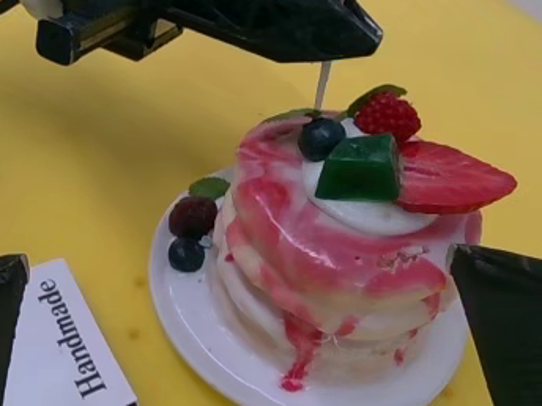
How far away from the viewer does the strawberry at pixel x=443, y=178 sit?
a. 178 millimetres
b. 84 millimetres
a
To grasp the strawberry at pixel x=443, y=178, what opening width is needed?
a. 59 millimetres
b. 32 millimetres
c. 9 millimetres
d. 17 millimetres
b
